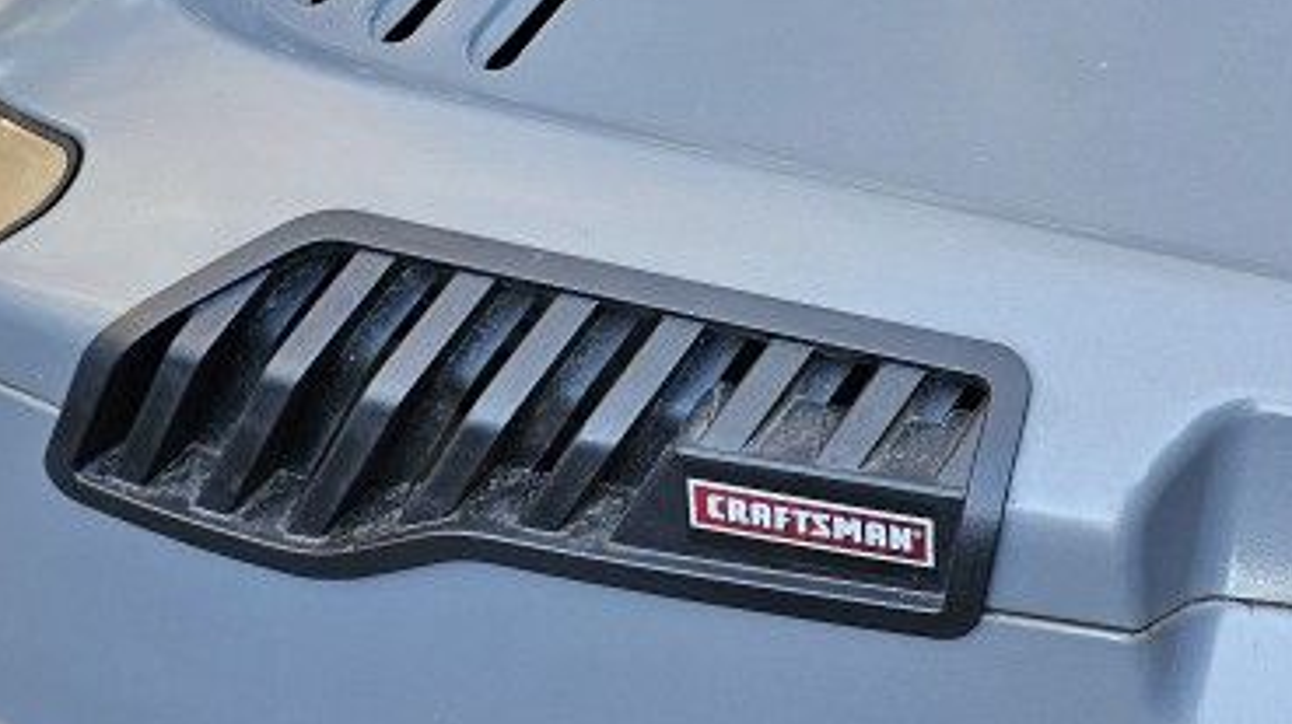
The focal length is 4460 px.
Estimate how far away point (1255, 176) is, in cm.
160.1
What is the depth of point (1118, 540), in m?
1.512
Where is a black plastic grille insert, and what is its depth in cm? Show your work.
Pixel: (551, 428)
Edges: (82, 379), (1006, 477)
Span in pixels = sqrt((1006 - 82)^2 + (477 - 379)^2) = 929 px
True span ≈ 32.8 cm
Depth = focal length * true span / span in pixels = 4460 * 32.8 / 929 = 157.5 cm
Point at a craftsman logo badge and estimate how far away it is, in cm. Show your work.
Pixel: (810, 522)
Edges: (691, 501), (933, 547)
Span in pixels = sqrt((933 - 691)^2 + (547 - 501)^2) = 246 px
True span ≈ 8.4 cm
Depth = focal length * true span / span in pixels = 4460 * 8.4 / 246 = 152.3 cm
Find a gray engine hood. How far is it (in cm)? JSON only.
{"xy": [859, 75], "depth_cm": 164.6}
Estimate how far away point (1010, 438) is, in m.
1.524
